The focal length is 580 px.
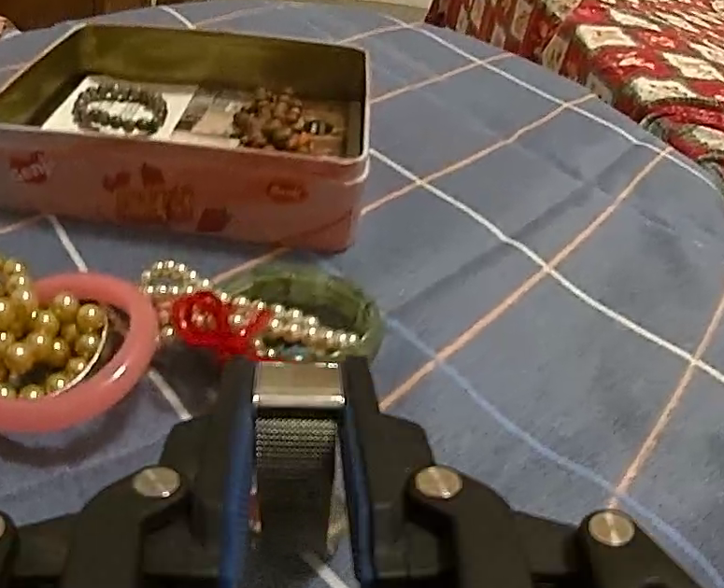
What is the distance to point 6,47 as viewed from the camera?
37.1 centimetres

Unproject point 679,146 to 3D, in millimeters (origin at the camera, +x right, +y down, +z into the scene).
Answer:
(313, -132, 482)

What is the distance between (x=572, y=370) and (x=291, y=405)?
0.160 meters

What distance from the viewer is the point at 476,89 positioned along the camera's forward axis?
1.393 feet

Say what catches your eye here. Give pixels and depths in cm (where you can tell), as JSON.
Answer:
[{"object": "green bangle", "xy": [356, 309]}, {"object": "red knot", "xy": [211, 321], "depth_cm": 18.8}, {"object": "pink bangle", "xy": [57, 414]}, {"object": "blue checked cloth", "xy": [543, 302], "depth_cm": 25.9}, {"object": "watch", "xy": [295, 452], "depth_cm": 11.3}]

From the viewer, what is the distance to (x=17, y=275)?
0.618 feet

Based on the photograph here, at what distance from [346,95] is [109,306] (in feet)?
0.758

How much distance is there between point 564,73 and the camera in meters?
0.758

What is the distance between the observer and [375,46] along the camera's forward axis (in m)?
0.454

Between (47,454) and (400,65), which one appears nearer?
(47,454)

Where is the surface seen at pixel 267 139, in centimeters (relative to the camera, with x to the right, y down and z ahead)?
(-4.9, -8.1, 29.1)

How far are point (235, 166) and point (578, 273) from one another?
0.176 metres

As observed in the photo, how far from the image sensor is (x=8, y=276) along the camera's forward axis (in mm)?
187

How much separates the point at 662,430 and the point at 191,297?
0.190 m

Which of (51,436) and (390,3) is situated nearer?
(51,436)

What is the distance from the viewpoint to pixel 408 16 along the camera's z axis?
2234 mm

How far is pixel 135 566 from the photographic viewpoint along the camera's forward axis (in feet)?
0.202

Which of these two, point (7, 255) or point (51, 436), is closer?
point (51, 436)
